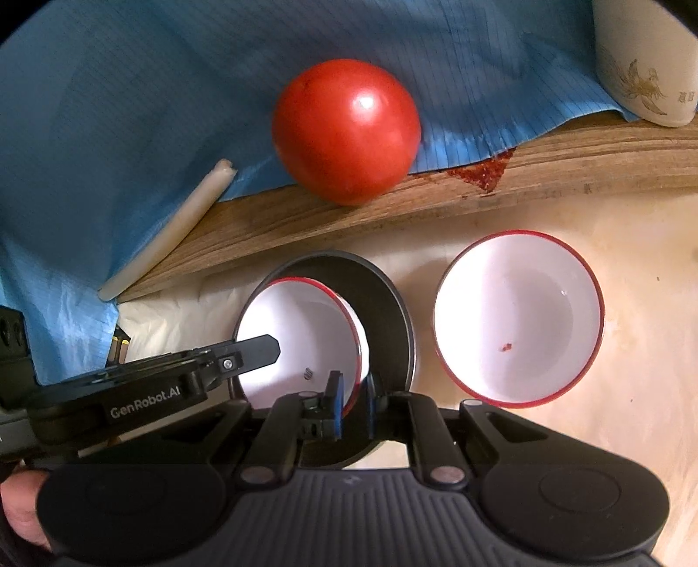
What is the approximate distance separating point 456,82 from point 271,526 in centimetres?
19.9

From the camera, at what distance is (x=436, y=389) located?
0.180 m

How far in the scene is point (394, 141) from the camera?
12.4cm

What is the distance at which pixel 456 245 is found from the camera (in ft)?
0.636

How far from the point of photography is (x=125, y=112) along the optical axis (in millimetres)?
155

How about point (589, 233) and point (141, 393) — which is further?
point (589, 233)

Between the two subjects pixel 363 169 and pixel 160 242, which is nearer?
pixel 363 169

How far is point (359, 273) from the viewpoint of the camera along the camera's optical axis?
0.176 m

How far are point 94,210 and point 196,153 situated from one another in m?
0.125

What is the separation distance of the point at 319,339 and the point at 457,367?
0.073 metres

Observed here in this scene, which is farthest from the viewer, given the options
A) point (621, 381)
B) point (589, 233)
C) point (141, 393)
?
point (589, 233)

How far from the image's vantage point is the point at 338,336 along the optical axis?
0.541ft

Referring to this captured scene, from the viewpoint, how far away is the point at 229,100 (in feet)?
0.555

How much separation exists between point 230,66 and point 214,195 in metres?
0.112

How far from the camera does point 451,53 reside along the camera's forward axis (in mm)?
128

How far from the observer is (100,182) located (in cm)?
20.2

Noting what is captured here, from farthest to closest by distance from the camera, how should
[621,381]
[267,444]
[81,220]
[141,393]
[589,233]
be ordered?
[81,220] → [589,233] → [621,381] → [141,393] → [267,444]

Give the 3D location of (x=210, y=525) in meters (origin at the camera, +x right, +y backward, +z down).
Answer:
(-0.023, -0.039, 0.036)

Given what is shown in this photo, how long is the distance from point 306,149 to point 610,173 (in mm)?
139

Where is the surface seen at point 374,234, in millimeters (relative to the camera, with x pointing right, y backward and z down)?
(16, -221, -47)

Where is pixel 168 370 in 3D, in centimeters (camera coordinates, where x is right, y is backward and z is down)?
(-7.7, -11.7, 2.9)

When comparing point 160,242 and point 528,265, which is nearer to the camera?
point 528,265

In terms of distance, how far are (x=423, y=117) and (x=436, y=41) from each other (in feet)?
0.148
